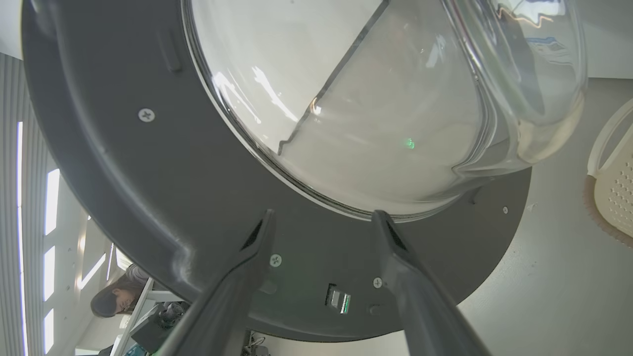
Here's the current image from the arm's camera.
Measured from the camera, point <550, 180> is 0.494 metres away.
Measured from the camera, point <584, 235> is 0.415 metres away.
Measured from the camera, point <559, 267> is 0.437 metres away.
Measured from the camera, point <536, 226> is 0.496 metres away.
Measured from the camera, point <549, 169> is 0.502 metres away.
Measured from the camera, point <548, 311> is 0.431 metres away.
